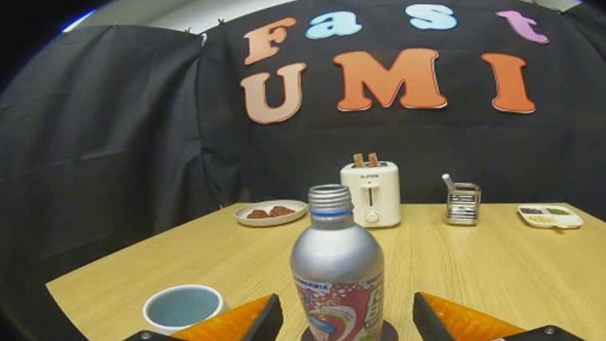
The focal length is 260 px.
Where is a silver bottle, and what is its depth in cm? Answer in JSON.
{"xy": [338, 279], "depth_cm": 16.8}
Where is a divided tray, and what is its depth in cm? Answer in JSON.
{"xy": [549, 216], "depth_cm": 49.8}
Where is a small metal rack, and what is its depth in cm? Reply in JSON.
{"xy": [462, 202], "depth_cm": 58.1}
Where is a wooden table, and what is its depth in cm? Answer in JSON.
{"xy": [523, 287], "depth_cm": 28.2}
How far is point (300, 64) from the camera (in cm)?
92.6
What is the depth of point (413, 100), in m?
0.815
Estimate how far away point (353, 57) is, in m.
0.845
